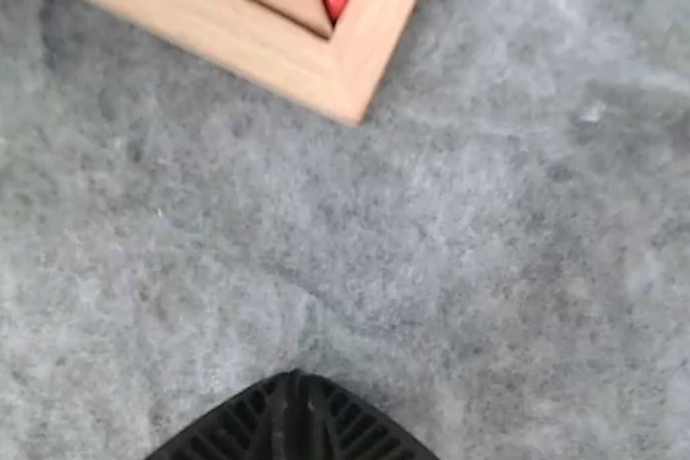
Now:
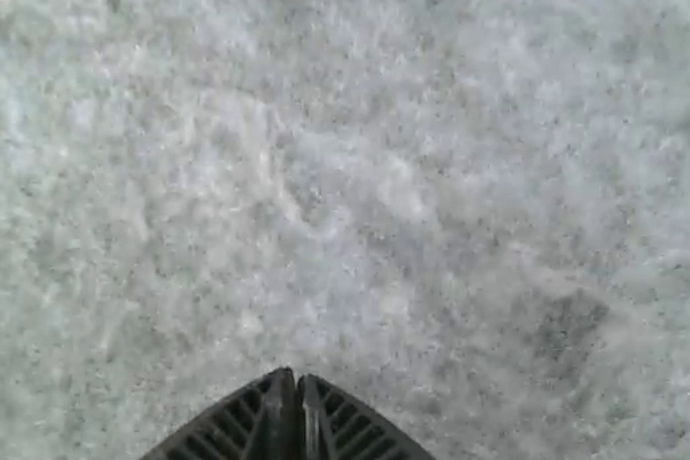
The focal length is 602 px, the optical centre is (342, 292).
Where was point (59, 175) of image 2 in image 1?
[58, 360]
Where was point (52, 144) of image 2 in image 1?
[52, 324]
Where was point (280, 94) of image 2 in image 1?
[330, 280]
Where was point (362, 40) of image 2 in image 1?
[448, 218]
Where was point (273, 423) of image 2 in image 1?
on the gripper
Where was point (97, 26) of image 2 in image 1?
[113, 182]
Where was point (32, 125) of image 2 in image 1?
[30, 301]
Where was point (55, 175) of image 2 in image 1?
[53, 359]
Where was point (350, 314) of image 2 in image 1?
out of view
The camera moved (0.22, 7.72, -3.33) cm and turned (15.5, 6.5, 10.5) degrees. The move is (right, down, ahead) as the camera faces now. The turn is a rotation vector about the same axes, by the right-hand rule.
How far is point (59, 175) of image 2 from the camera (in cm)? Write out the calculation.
Match in image 1: (58, 360)
Lens distortion: small
Corrected for the turn = (58, 360) rotated by (-15.5, -6.5, -10.5) degrees = (-24, 612)
Disparity in y = 612 − 175 = 437 px
Pixels from centre = 612 − 292 = 320 px
Depth = (focal length × move down − pixels from centre × move ahead) ÷ disparity = (602 × 7.72 − 320 × (-3.33)) ÷ 437 = (4647.44 − (-1065.6)) ÷ 437 = 5713.04 ÷ 437 = 13.1 cm
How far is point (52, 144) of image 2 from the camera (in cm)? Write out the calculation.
Match in image 1: (52, 324)
Lens distortion: small
Corrected for the turn = (52, 324) rotated by (-15.5, -6.5, -10.5) degrees = (-33, 570)
Disparity in y = 570 − 144 = 426 px
Pixels from centre = 570 − 292 = 278 px
Depth = (focal length × move down − pixels from centre × move ahead) ÷ disparity = (602 × 7.72 − 278 × (-3.33)) ÷ 426 = (4647.44 − (-925.74)) ÷ 426 = 5573.18 ÷ 426 = 13.1 cm
